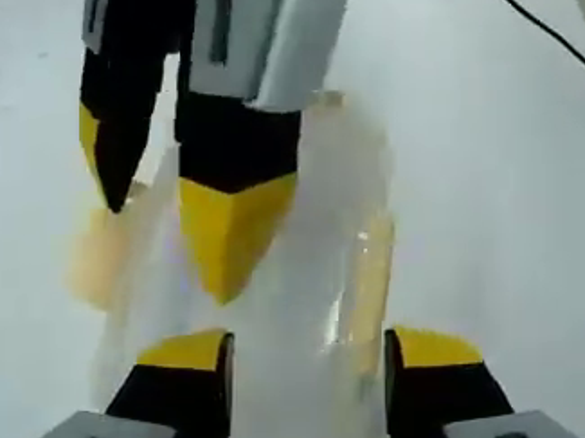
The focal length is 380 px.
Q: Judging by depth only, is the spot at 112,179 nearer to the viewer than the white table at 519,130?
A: yes
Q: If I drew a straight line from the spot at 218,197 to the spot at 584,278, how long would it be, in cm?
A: Looks like 20.8 centimeters.
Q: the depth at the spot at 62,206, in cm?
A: Its depth is about 28.3 centimeters.
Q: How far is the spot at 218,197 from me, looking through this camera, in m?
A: 0.104 meters.
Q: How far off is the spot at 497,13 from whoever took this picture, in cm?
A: I'd estimate 26.1 centimeters.
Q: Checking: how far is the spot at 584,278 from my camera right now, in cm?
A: Approximately 17.6 centimeters.
